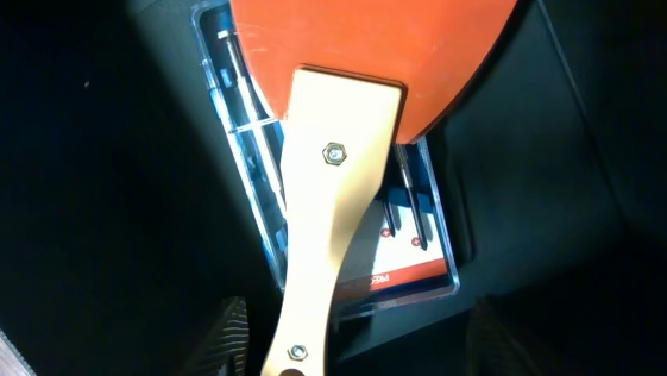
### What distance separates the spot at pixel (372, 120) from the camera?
4.7 inches.

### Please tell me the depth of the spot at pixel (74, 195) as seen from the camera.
5.3 inches.

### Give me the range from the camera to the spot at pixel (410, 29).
4.6 inches.

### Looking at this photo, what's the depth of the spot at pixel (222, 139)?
6.4 inches.

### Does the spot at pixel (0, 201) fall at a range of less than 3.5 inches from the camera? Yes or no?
No.

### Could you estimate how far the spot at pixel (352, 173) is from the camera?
4.8 inches.

